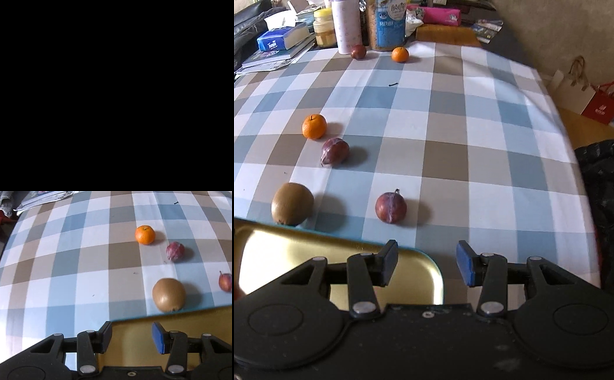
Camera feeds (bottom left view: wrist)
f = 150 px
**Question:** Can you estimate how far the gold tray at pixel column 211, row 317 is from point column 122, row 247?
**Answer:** About 22 centimetres apart.

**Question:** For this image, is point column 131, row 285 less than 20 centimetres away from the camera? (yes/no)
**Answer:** no

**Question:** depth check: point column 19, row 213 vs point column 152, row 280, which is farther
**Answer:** Probably point column 19, row 213.

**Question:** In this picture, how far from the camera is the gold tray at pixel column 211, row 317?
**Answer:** Estimated at 22 centimetres.

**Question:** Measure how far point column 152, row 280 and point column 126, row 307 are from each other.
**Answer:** About 7 centimetres apart.

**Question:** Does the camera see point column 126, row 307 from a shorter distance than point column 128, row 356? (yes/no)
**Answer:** no

